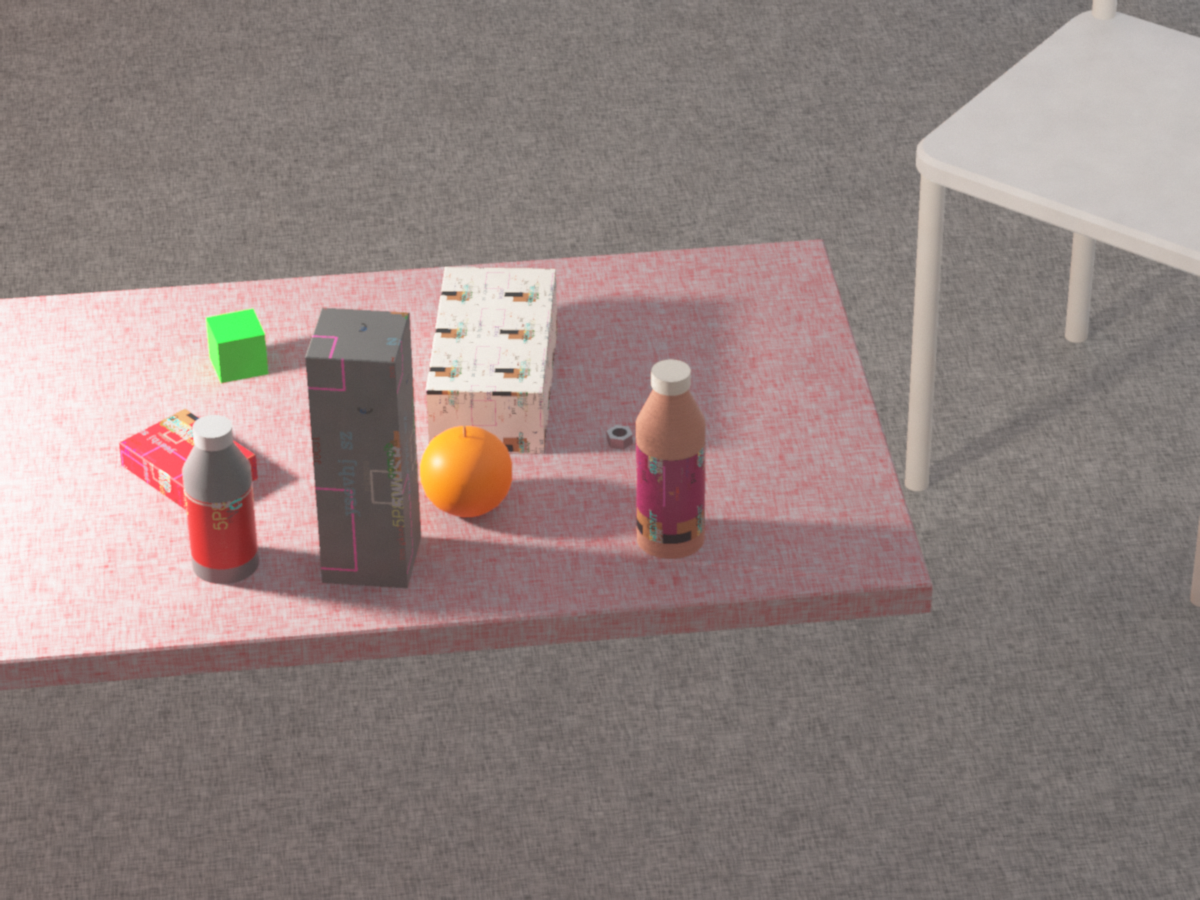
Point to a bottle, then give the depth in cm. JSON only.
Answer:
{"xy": [670, 466], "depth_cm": 267.9}

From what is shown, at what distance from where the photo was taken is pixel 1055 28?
4968 mm

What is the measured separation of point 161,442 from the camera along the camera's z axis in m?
2.824

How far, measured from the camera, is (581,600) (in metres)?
2.692

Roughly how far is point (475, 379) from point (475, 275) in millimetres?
155

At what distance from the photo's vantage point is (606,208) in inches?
180.67

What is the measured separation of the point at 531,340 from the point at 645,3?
2.245 m

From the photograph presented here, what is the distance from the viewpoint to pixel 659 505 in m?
2.703

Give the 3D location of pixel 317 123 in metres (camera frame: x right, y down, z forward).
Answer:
(-0.392, -0.453, 4.775)

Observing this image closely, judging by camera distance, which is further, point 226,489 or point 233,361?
point 233,361

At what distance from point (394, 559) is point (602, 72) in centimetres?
228.3

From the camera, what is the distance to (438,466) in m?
2.741

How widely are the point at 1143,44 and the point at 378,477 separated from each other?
1.654m

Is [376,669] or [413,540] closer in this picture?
[413,540]

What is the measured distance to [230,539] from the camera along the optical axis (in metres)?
2.688

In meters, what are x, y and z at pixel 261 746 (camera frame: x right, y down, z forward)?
(-0.366, 0.320, 3.719)

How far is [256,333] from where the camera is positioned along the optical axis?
2.921m

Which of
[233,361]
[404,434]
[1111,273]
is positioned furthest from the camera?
[1111,273]
